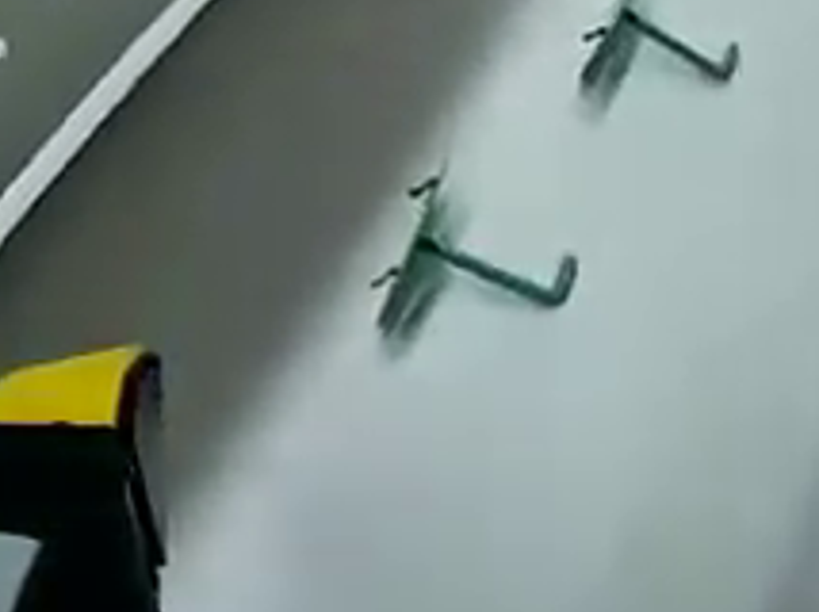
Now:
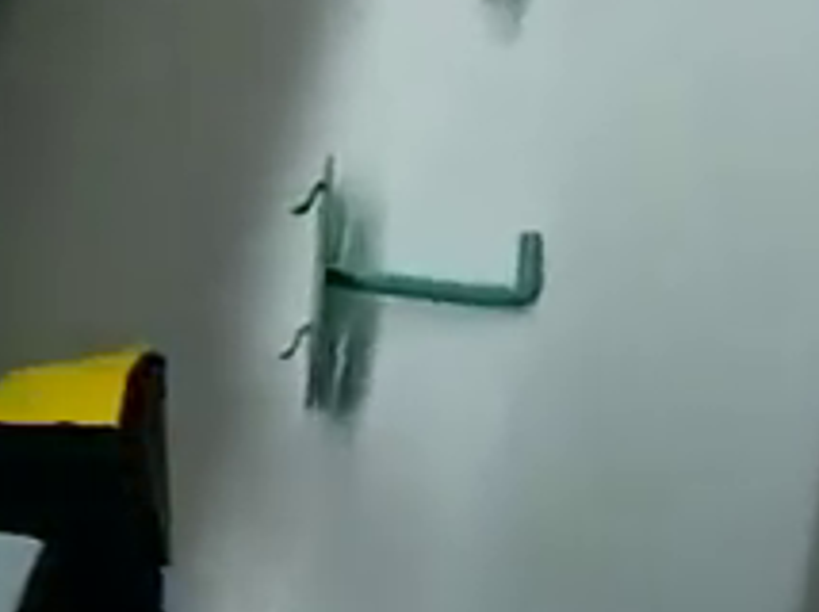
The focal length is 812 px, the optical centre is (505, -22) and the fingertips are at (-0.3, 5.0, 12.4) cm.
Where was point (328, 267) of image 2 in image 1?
[422, 236]
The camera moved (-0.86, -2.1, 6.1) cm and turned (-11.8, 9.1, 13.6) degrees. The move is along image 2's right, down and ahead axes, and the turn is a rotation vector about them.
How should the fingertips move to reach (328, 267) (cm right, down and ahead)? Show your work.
Same point in image 1: (422, 236)
Lens distortion: large, but it has little effect on this depth
Without the rotation = (422, 236) rotated by (11.8, -9.1, -13.6) degrees = (339, 93)
Parallax in y = 93 − 267 = -174 px
Pixels from centre = 93 − (-22) = 115 px
Depth = (focal length × move down − pixels from centre × move ahead) / parallax = (812 × (-2.1) − 115 × 6.1) / (-174) = (-1705.2 − 701.5) / (-174) = -2406.7 / (-174) = 13.8 cm
Right of the camera ≈ -3.2 cm
Down from the camera ≈ 5.3 cm
From the fingertips = (right, down, depth) − fingertips = (-3.2, 5.3, 13.8) − (-0.3, 5.0, 12.4) = (-2.9, 0.3, 1.4) cm
Is that point where the fingertips would close? maybe
